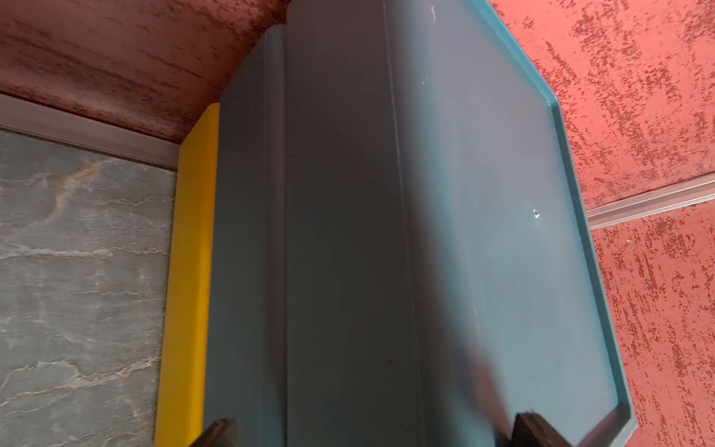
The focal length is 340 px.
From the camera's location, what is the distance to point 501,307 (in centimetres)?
10.5

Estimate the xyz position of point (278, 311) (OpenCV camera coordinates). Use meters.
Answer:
(-0.030, 0.032, 0.133)

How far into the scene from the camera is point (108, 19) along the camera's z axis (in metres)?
0.195

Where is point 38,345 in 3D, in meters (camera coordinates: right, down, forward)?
(-0.177, 0.064, 0.196)

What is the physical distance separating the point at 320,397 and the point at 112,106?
258 millimetres

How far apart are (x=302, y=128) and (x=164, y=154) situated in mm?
188

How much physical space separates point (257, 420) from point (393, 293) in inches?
3.17

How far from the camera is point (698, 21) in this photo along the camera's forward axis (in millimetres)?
219

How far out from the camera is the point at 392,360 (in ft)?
0.285

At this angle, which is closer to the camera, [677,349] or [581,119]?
[581,119]

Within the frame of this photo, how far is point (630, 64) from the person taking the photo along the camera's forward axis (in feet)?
0.836

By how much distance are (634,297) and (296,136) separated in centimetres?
69.7

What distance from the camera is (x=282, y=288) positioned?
0.136 m

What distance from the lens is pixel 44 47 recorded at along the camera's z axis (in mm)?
208

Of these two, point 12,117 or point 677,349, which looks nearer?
point 12,117

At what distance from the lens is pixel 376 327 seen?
0.093m

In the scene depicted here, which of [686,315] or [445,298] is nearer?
[445,298]
